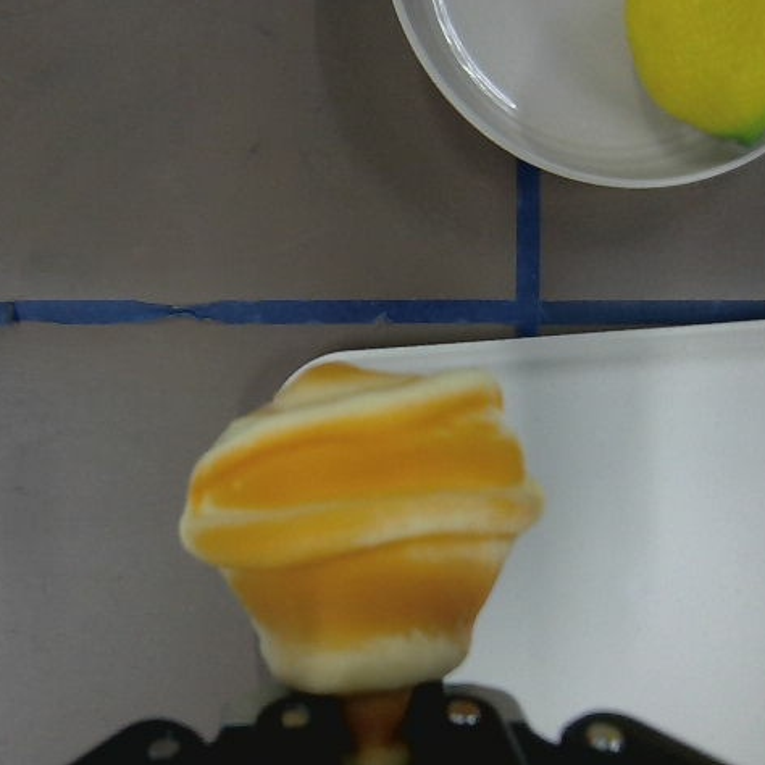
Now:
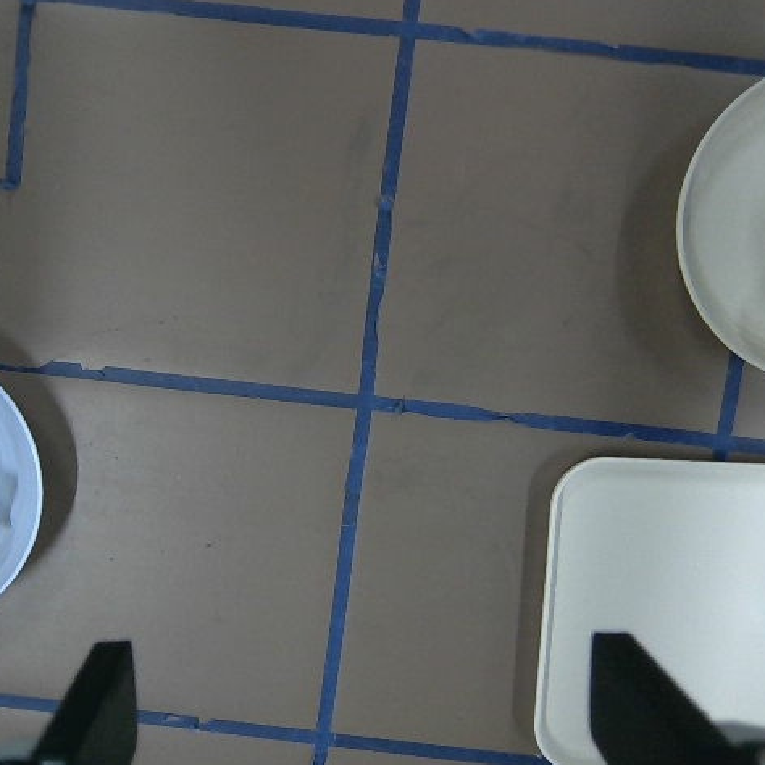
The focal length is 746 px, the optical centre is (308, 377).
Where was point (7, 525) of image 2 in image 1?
out of view
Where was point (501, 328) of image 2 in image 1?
[153, 169]
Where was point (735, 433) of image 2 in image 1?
[544, 296]
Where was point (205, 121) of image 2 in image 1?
out of view
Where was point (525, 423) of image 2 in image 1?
[214, 318]
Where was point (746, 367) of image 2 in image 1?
[542, 183]
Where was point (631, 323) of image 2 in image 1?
[357, 140]
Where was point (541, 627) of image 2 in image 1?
hidden
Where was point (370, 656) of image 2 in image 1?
[23, 725]
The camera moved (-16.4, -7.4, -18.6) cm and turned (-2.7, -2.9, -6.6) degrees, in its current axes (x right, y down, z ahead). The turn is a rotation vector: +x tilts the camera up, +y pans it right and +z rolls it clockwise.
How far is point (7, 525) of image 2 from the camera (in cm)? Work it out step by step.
In image 1: out of view, so can't triangulate
Estimated depth ≈ 51.0 cm
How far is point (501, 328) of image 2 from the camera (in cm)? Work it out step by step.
In image 1: (153, 169)
Lens distortion: small
Corrected for the turn = (153, 169) rotated by (2.7, 2.9, 6.6) degrees = (217, 118)
Parallax in x = 217 - 501 = -284 px
Pixels from centre = 217 - 308 = -91 px
Depth = (focal length × move right - pixels from centre × move ahead) / parallax = (746 × (-16.4) - (-91) × (-18.6)) / (-284) = (-12234.4 - 1692.6) / (-284) = -13927 / (-284) = 49.0 cm
